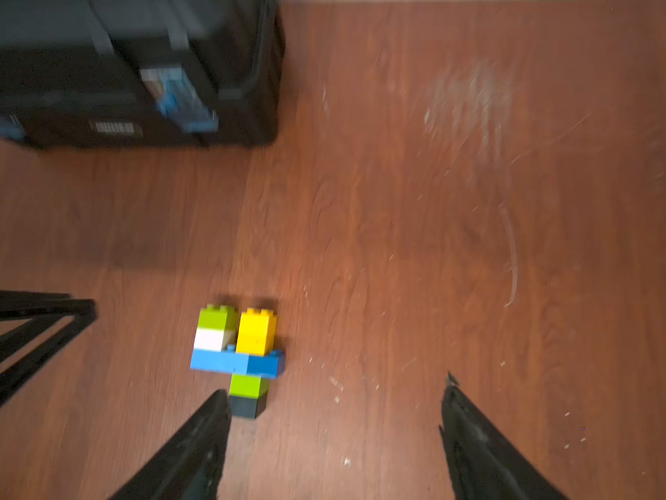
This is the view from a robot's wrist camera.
In the pointing direction, the distance still to close between the jaws and the green brick near (217,318) is 175 millimetres.
For the fingertips to be even with the small blue brick near (267,367), the arm must advance 145 millimetres.
The lateral move that lines the hand up with the green brick near (217,318) is 139 millimetres left.
The left/right gap between the gripper fingers and the small blue brick near (267,367) measures 81 millimetres left.
